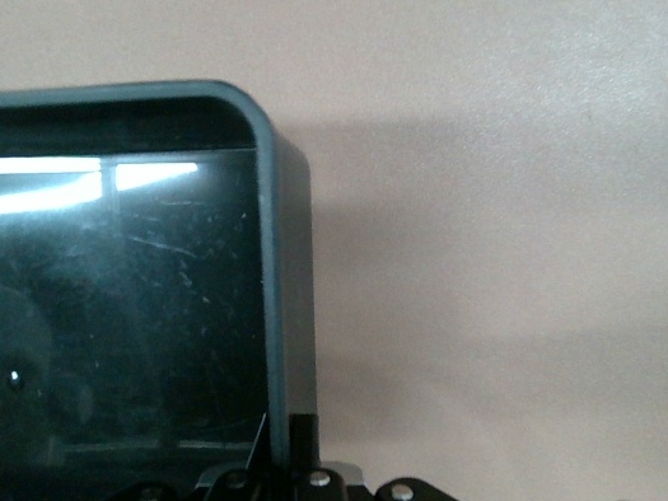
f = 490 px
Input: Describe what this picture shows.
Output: A dark, shiny container with a rounded corner sits on a plain beige surface, with bright light reflecting inside it.
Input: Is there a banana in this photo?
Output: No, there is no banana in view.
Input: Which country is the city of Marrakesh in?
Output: Marrakesh is in Morocco.
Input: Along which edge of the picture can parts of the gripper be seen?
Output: Along the bottom edge.
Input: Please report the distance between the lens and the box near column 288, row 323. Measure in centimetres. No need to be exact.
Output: The camera is 13 centimetres from the box near column 288, row 323.
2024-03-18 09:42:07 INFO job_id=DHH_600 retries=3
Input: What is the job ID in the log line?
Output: The job ID is DHH_600.
